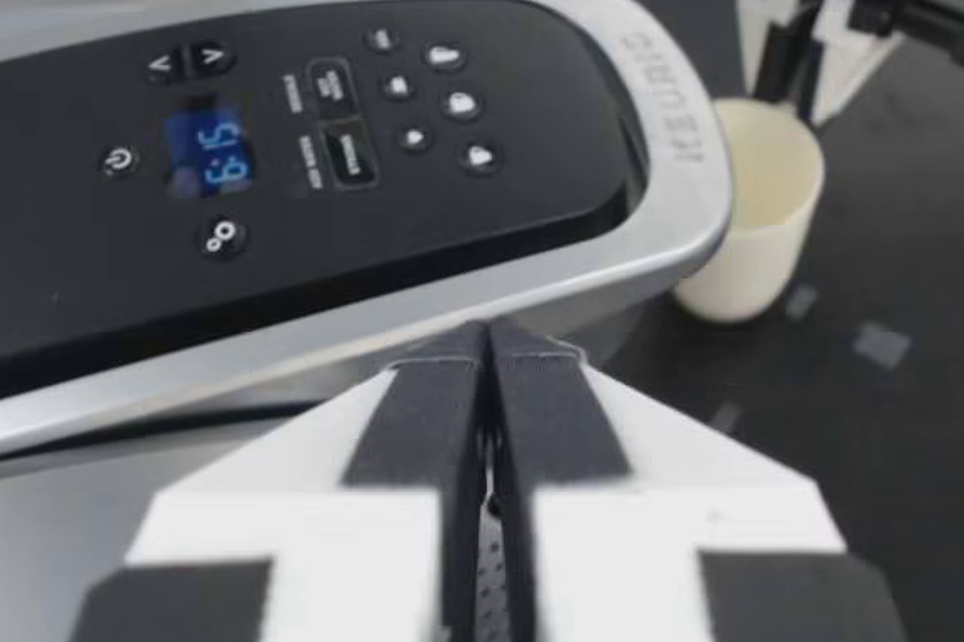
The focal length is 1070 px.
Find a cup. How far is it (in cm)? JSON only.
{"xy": [778, 162], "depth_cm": 51.0}
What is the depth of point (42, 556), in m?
0.203
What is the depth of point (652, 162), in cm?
25.5
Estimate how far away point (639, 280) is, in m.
0.244
